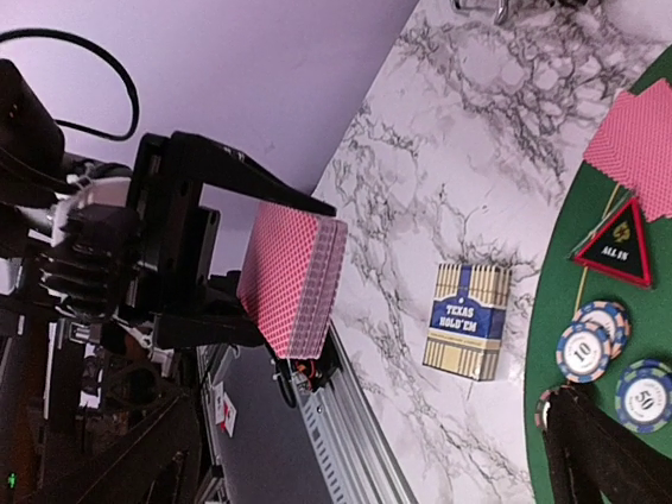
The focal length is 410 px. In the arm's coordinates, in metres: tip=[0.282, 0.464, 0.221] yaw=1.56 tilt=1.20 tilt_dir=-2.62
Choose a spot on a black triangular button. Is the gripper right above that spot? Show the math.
Black triangular button: pixel (615, 251)
Where the gripper would land: (624, 390)
Gap right in the image ≈ 0.008 m (measured in the arm's xy plane; from this camera angle, the point appears left of the landing spot)
Gap up in the image ≈ 0.090 m
Image right, in the arm's axes = (cos(yaw), sin(yaw)) = (cos(1.56), sin(1.56)) = (0.011, 1.000)
Image up, in the arm's axes = (-sin(yaw), cos(yaw)) = (-1.000, 0.011)
Move = gap right * image right + gap up * image up = 0.008 * (0.011, 1.000) + 0.090 * (-1.000, 0.011) = (-0.090, 0.009) m
Goal = tip + move = (0.282, 0.464) + (-0.090, 0.009) = (0.192, 0.473) m
Length of the move = sqrt((-0.090)^2 + 0.009^2) = 0.090 m
Lined up (within 0.02 m)? 0.090 >= 0.02, so no
